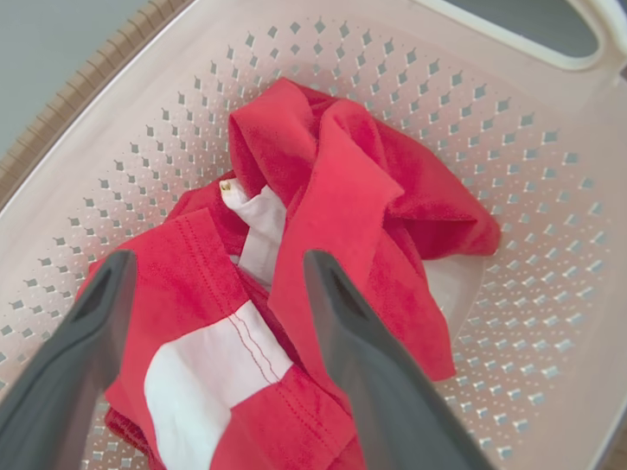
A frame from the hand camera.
Q1. What distance is there between point (x=73, y=364) and point (x=298, y=414)? (in centimeters) A rough figure will do. Return JSON.
A1. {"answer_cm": 16}

Q2. How far off is point (x=322, y=46) from whoever took this picture? (in centimeters) A rough figure will do. Return JSON.
A2. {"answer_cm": 25}

Q3. What's the camera's distance to point (x=298, y=414)? (in centimeters) A rough figure will do. Return JSON.
A3. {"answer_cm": 20}

Q4. Please report the distance between the lens and point (x=91, y=341). (in centimeters) A rough figure will do. Return JSON.
A4. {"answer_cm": 7}

